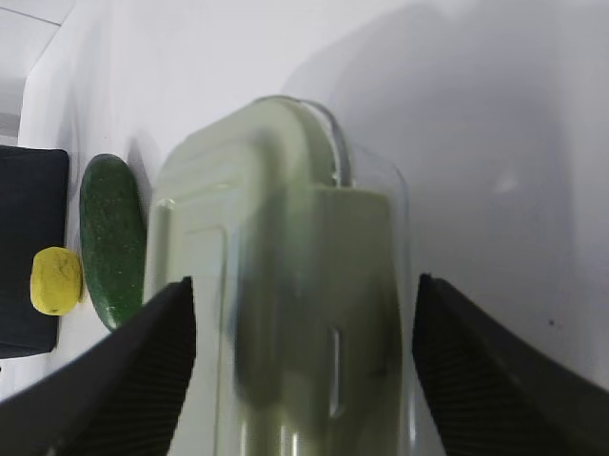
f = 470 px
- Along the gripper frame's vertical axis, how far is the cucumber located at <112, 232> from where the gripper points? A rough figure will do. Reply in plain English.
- The up/down offset of the cucumber located at <112, 232> from the tool axis, in the gripper frame, is 7 cm down.
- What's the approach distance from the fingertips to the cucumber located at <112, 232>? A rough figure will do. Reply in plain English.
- The forward distance from the fingertips along the tool axis to the cucumber located at <112, 232> is 18 cm.
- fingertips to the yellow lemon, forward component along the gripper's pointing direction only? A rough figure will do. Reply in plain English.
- Projected onto the approach axis, the distance from the fingertips to the yellow lemon comes to 28 cm.
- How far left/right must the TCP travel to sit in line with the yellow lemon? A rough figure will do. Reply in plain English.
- The lateral move that lines the hand up with the yellow lemon is 23 cm to the left.
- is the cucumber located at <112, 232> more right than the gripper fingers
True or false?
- false
